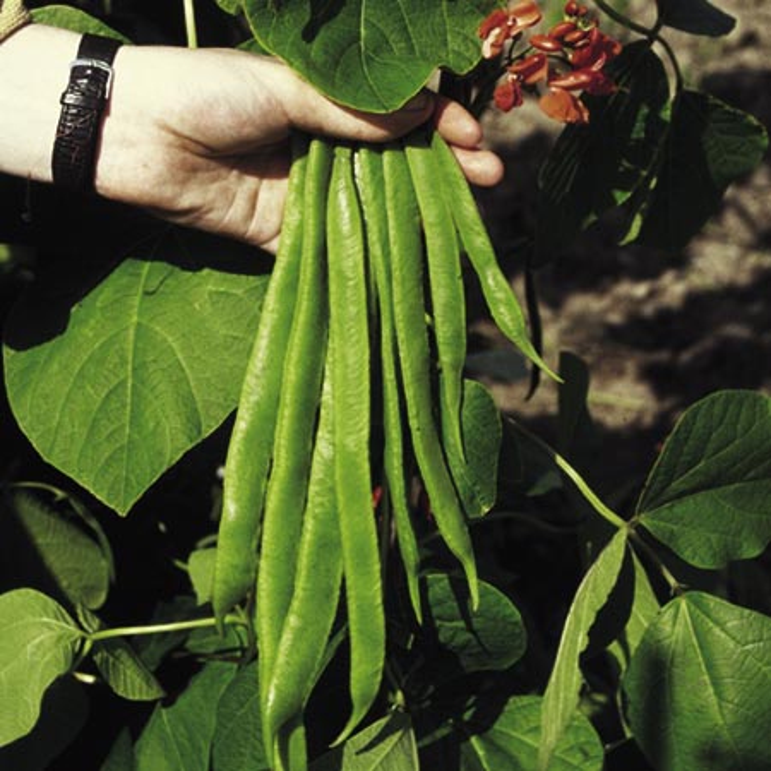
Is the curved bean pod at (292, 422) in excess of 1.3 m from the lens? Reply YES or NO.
NO.

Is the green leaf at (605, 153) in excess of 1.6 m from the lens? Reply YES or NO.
NO.

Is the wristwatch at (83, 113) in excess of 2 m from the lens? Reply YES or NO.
NO.

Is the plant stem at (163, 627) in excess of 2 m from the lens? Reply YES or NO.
NO.

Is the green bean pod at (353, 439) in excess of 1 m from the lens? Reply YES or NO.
NO.

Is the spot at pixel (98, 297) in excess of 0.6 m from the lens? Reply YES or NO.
YES.

